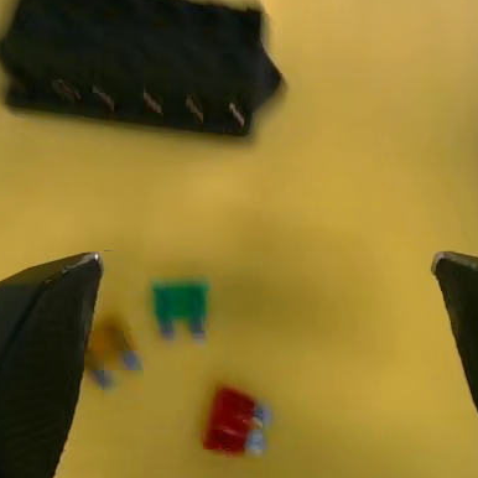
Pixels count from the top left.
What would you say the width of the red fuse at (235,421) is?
1.8 cm
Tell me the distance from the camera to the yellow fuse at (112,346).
15.3 cm
